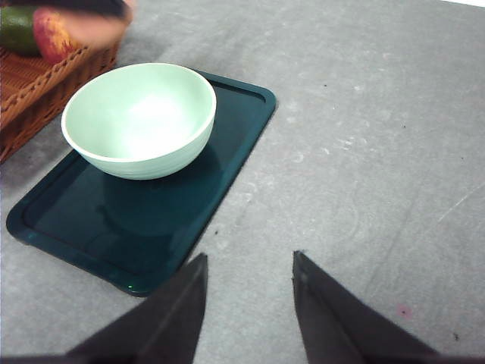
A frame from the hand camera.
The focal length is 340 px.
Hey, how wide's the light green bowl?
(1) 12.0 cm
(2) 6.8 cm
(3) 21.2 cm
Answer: 1
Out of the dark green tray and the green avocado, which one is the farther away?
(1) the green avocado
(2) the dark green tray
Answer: 1
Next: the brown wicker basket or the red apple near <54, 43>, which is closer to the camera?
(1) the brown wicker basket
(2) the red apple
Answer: 1
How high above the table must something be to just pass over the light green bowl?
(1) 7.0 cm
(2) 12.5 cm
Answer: 1
